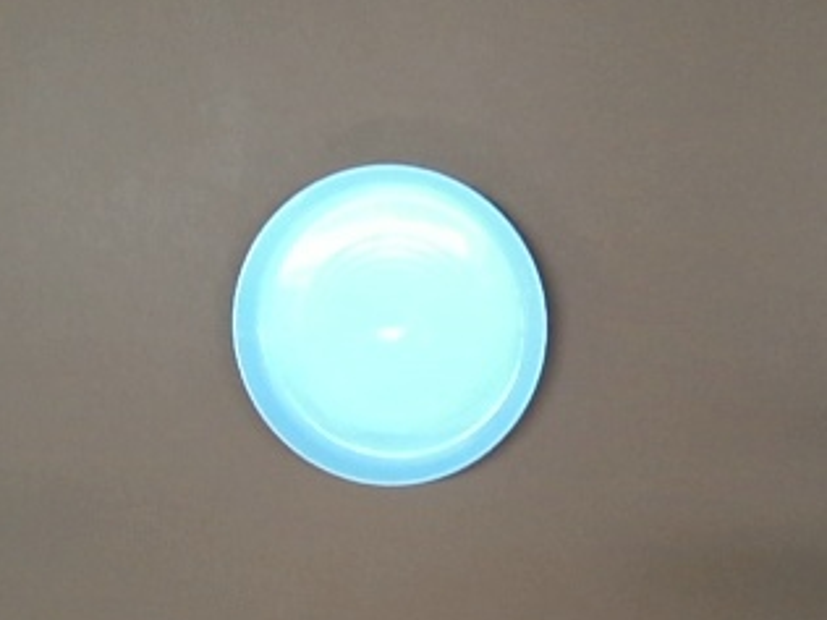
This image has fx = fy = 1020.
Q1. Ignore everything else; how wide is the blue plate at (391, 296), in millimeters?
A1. Approximately 185 mm.

